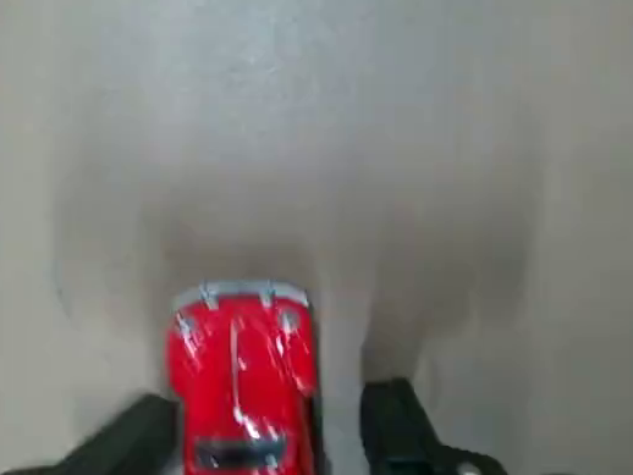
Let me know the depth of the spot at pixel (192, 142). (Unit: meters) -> Looks like 0.148 meters.
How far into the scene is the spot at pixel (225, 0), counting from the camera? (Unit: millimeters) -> About 141 millimeters.
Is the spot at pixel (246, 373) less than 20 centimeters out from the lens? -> yep
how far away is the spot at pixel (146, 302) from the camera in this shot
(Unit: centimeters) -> That's 15.7 centimeters.
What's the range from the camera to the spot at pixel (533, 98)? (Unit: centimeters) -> I'd estimate 14.6 centimeters.
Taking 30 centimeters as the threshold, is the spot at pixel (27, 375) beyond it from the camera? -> nope
